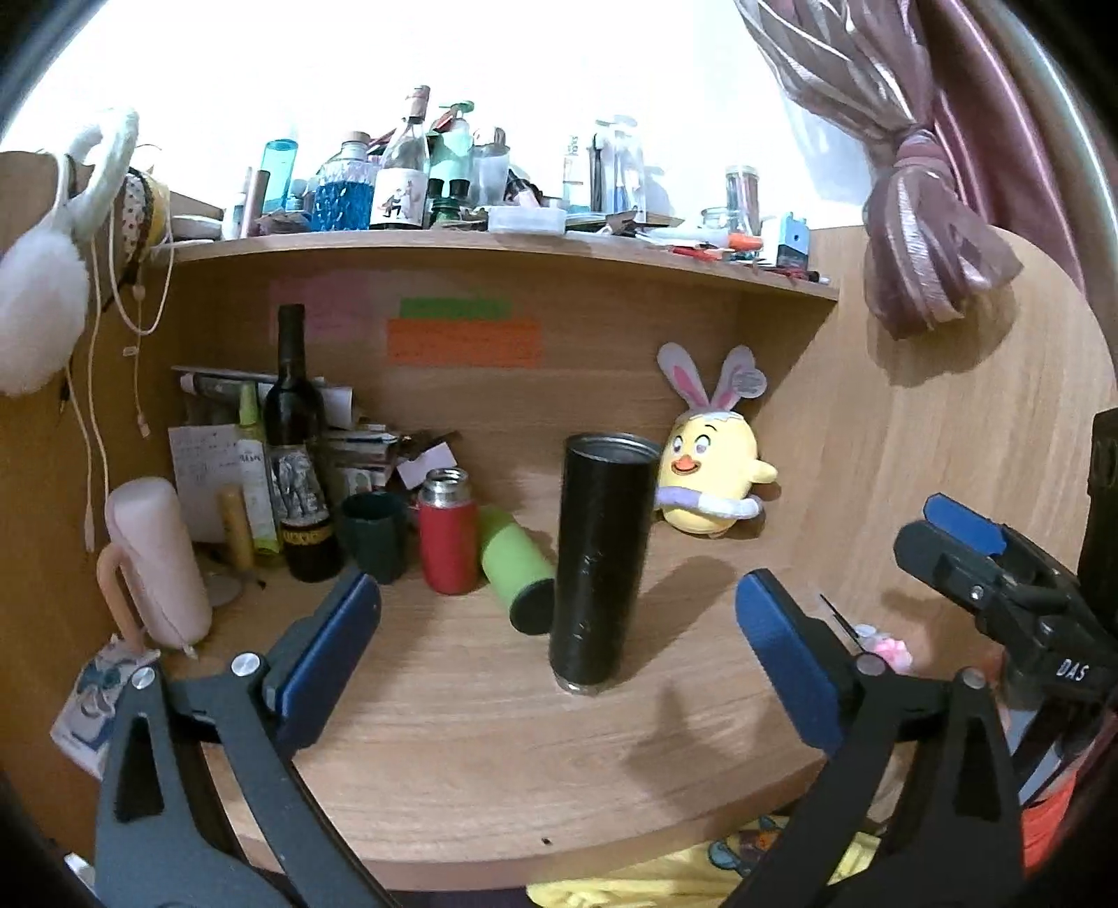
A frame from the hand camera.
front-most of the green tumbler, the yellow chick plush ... the green tumbler
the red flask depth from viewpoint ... 0.395 meters
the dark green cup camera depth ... 0.397 meters
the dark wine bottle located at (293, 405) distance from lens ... 0.358 meters
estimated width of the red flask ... 0.058 meters
